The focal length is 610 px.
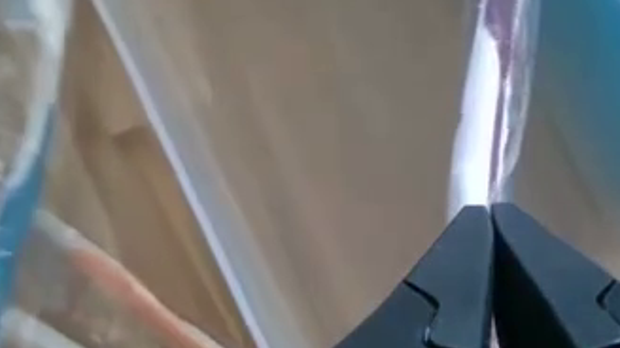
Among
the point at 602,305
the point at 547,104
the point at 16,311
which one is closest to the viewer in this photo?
the point at 602,305

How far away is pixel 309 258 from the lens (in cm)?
20.0

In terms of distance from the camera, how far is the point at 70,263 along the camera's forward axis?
0.644ft

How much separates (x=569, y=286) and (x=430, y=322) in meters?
0.02

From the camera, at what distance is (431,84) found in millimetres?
211

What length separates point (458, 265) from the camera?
0.08 meters

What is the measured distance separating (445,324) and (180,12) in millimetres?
172

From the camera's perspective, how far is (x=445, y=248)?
3.30 inches

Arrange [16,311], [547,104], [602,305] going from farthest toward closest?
[547,104] → [16,311] → [602,305]

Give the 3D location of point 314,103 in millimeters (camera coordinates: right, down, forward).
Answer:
(2, -24, 209)

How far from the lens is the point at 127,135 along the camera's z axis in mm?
205

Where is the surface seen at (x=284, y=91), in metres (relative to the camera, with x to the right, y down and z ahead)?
(-0.008, -0.028, 0.209)

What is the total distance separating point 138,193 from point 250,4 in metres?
0.07

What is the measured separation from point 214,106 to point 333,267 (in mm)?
64

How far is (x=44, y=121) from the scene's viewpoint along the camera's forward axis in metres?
0.20

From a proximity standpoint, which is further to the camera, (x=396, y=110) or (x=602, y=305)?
(x=396, y=110)

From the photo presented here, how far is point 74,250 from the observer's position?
197mm

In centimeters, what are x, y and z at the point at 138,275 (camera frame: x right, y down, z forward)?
(-4.9, 2.9, 19.8)

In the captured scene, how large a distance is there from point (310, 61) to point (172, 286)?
8.3 centimetres

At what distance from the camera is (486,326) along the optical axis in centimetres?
6.4

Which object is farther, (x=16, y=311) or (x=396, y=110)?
(x=396, y=110)

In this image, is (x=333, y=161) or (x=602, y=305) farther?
(x=333, y=161)

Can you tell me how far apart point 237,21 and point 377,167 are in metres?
0.07
